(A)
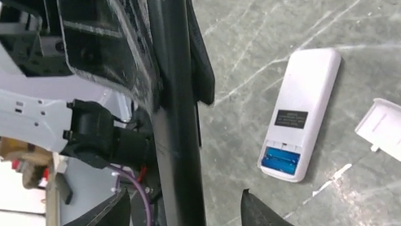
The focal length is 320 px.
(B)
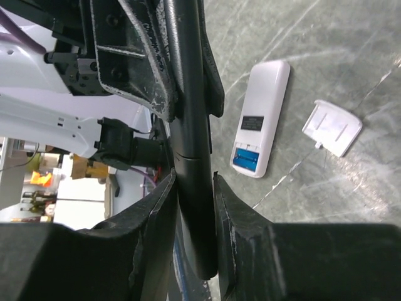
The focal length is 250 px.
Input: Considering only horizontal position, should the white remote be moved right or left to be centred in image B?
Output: left
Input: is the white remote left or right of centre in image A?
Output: right
